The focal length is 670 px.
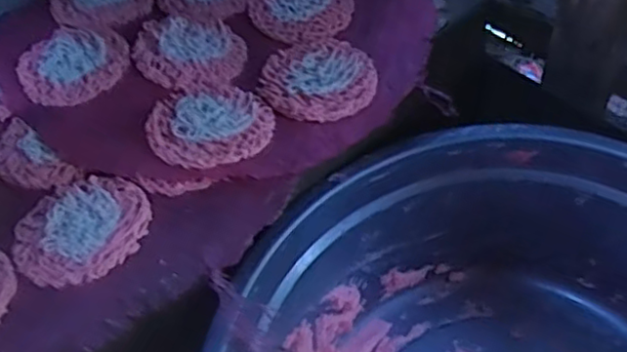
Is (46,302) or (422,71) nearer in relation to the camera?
(46,302)

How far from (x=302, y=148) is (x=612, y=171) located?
244 millimetres

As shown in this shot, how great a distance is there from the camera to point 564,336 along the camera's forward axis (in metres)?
0.58

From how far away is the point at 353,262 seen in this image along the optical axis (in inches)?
22.15

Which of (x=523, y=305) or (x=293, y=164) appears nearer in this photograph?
(x=293, y=164)

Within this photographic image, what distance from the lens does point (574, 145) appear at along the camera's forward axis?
497 mm

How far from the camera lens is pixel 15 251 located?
1.342 ft

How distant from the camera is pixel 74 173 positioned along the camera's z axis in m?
0.45

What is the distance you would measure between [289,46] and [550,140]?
0.21 m

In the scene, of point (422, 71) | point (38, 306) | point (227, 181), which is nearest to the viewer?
point (38, 306)

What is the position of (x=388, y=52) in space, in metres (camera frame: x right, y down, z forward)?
(0.055, -0.092, 0.488)

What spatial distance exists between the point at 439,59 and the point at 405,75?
0.135ft

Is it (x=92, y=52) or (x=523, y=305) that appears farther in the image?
(x=523, y=305)

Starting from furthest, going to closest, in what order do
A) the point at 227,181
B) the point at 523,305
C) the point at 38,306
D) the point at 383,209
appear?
the point at 523,305
the point at 383,209
the point at 227,181
the point at 38,306

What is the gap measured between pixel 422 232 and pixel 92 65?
0.989 feet

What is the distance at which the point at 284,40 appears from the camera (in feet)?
1.68

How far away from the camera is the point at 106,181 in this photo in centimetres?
43.6

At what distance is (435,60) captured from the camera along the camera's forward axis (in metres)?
0.50

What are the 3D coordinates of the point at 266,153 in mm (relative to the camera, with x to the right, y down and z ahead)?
(-30, -15, 441)

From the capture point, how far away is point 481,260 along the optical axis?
620mm

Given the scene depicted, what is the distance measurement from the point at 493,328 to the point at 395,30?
11.39 inches

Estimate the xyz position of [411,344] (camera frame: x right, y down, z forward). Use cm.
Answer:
(9.0, 15.3, 60.5)

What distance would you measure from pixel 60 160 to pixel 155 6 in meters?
0.16
